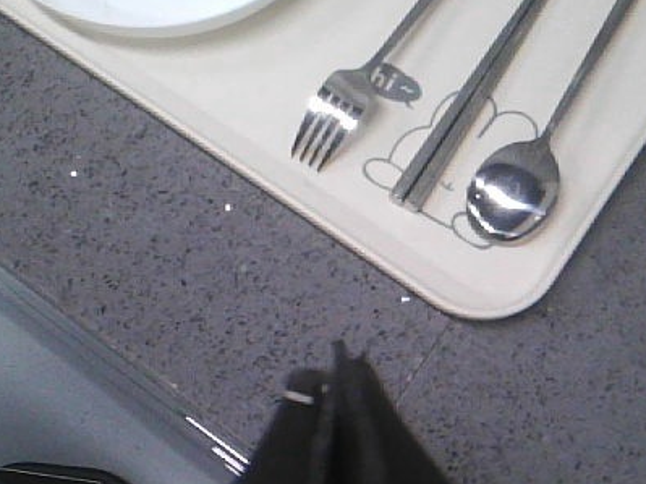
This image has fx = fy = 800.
What's the 3D distance point (x=133, y=46) to point (x=70, y=407)? Use m. Number only. Answer: 0.86
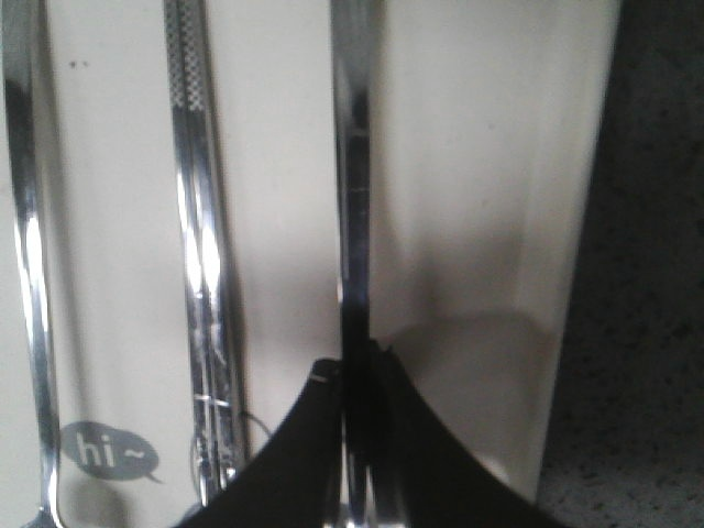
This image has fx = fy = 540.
What's the 3D distance point (x=29, y=248) to point (x=255, y=224)? Use m. Number only. Answer: 0.06
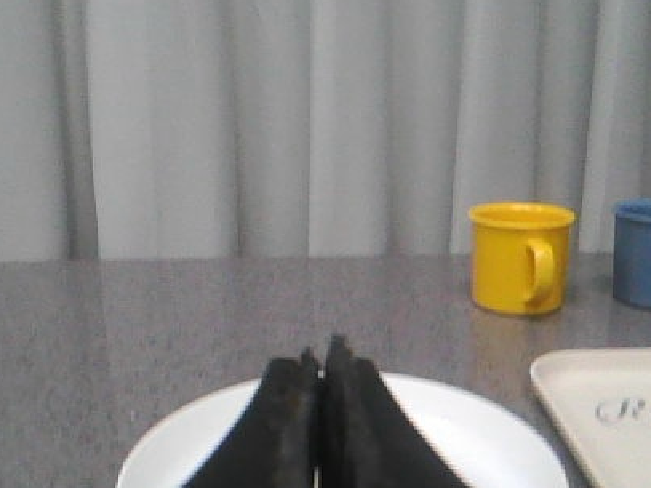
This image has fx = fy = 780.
What's the 3D distance point (x=98, y=456) to point (x=298, y=476)? Use m. Number only. Answer: 0.32
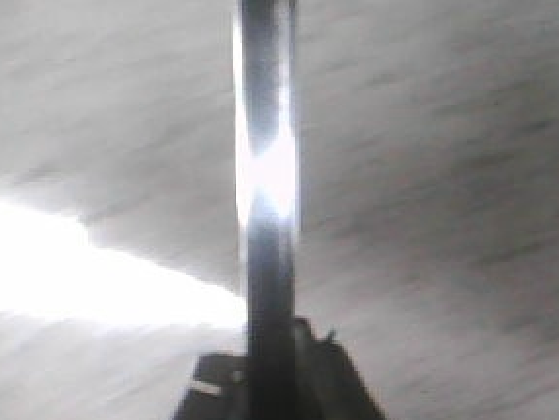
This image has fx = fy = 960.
What's the 3D distance point (x=319, y=223) to point (x=387, y=284)? Use m. Number only. Answer: 0.02
